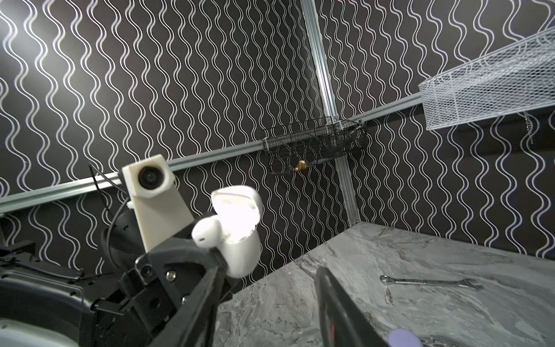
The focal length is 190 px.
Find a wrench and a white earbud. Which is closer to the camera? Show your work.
Wrench: at (467, 282), depth ~ 40.2 cm
White earbud: at (207, 230), depth ~ 11.6 cm
Compare the depths: 11.6 < 40.2
Closer to the camera: white earbud
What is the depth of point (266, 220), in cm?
69.7
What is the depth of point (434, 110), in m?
0.441
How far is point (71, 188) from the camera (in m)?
0.448
